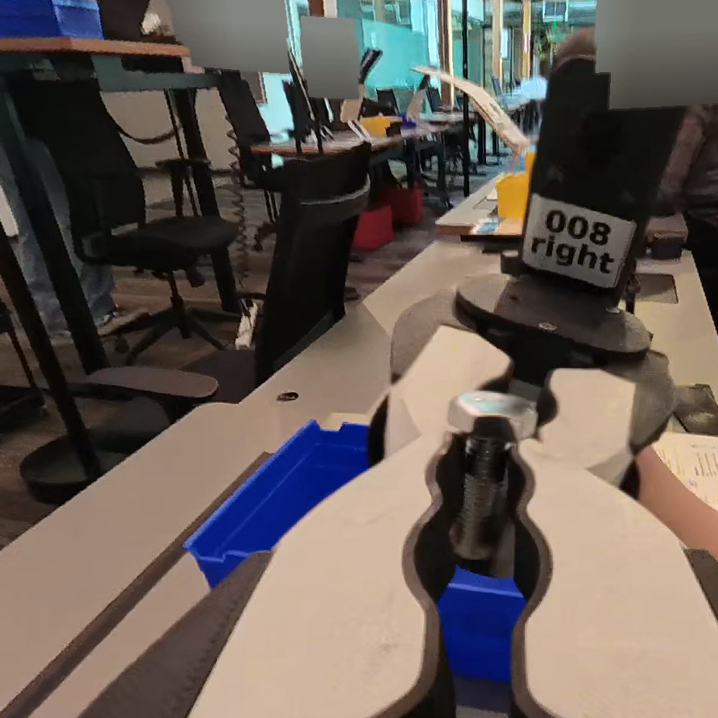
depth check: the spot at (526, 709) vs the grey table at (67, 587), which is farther the grey table at (67, 587)
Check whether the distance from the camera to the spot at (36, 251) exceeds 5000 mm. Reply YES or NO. NO
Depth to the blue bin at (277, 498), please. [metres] It's about 0.57 m away.
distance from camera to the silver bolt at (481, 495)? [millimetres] Close to 128 mm.
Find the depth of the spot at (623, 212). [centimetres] Maybe 22 cm.
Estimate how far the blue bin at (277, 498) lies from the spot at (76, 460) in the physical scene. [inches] 72 in
